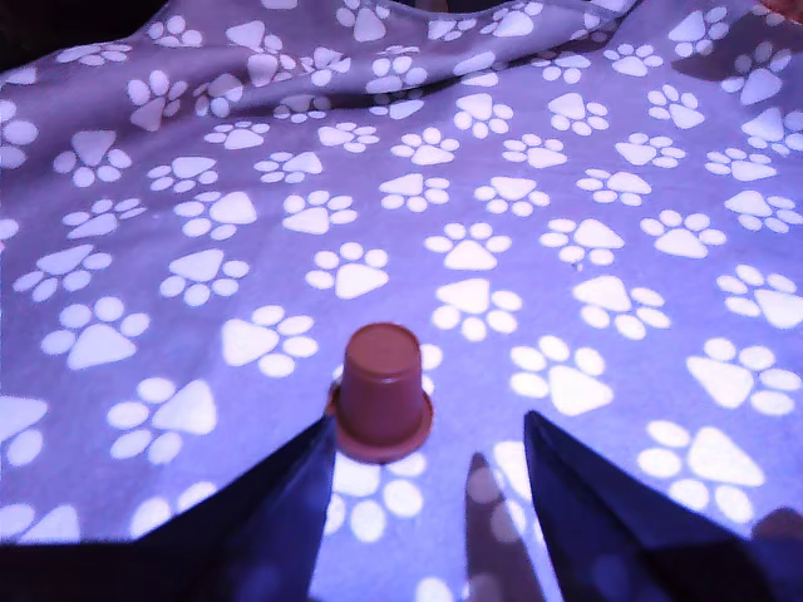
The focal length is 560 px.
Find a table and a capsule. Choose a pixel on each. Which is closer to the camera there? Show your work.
Table: pixel (590, 188), depth ≈ 26.1 cm
Capsule: pixel (379, 390), depth ≈ 14.2 cm
Comparison: 14.2 < 26.1
Closer to the camera: capsule
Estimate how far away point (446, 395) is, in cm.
17.4
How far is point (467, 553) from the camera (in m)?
0.139
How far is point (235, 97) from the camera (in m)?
0.306
